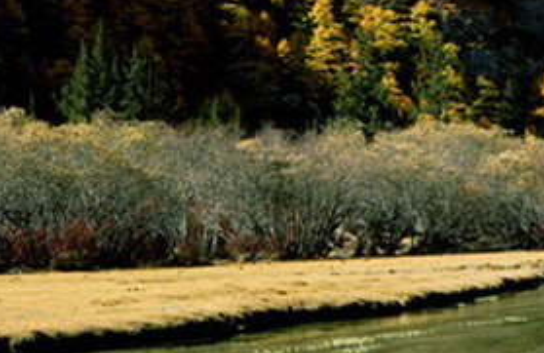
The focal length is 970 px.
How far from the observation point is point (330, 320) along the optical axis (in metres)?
52.2

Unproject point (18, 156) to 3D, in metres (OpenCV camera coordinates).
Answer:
(-20.79, -1.59, 80.14)

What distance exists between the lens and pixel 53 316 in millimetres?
46845

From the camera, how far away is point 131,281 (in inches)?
2682

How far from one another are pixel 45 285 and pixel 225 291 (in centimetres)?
1299

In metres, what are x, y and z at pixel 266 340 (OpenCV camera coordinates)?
(-0.26, 7.67, 45.33)

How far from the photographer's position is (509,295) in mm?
64177

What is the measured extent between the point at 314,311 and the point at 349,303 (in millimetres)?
2793

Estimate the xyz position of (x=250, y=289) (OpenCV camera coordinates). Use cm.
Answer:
(-130, 697, 5961)

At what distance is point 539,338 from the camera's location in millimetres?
42159

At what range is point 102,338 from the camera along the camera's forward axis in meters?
44.2

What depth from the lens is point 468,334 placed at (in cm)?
4433

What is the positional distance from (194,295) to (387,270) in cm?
2407

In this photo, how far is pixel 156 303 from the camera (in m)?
52.7

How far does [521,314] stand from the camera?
51.6 metres

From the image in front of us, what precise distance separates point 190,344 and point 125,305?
8.36 m
